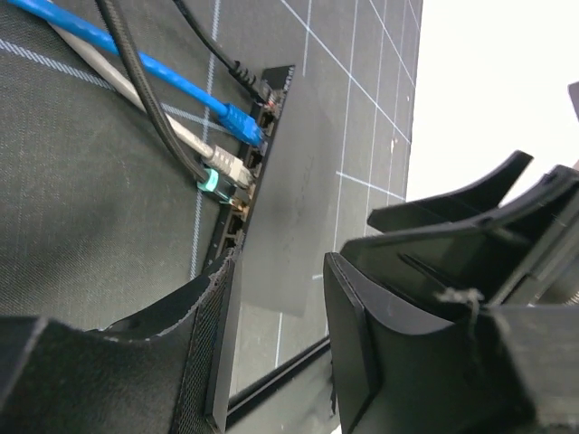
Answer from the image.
| the spot at (360, 310) ↔ the spot at (479, 316) distance (millimeters) | 51 |
| depth reading for the spot at (357, 419) (millimeters) | 84 |
| the spot at (536, 79) depth (from camera) (millimeters) | 631 |
| depth to the spot at (479, 316) (millimeters) | 37 |
